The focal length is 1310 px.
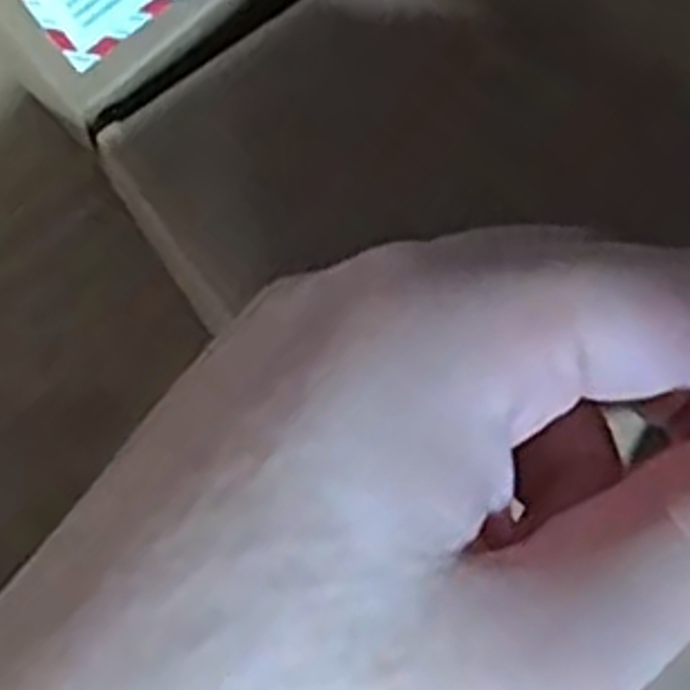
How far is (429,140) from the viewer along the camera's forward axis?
0.738ft

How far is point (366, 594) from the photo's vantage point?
0.458ft

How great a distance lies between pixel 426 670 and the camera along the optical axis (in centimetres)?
13.9

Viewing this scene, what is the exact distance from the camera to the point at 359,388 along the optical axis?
146mm

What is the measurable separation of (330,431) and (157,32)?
0.359ft

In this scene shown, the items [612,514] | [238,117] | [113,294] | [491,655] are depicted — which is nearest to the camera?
[491,655]

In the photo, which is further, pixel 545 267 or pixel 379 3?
pixel 379 3

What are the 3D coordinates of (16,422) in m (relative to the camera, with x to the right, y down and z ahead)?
(-0.064, 0.015, 0.255)

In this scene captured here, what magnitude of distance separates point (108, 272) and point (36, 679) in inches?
4.99

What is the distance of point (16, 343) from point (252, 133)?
0.237 ft

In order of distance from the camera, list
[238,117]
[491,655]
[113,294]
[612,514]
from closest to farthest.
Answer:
[491,655], [612,514], [238,117], [113,294]

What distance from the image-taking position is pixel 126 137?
0.22m

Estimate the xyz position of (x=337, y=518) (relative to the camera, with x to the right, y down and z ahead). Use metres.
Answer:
(-0.001, 0.018, 0.141)

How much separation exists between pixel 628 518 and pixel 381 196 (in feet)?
0.25

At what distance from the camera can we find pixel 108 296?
0.26 m

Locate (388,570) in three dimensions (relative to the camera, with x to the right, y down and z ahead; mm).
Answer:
(5, 24, 141)

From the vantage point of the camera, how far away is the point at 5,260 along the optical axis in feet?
0.85

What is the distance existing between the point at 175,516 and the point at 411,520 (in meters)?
0.03

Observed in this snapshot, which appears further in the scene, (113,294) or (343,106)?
(113,294)

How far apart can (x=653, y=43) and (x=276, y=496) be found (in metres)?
0.13

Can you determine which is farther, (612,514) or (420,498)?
(612,514)

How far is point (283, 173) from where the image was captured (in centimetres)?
21.8

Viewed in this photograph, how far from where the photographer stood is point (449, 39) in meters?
0.23
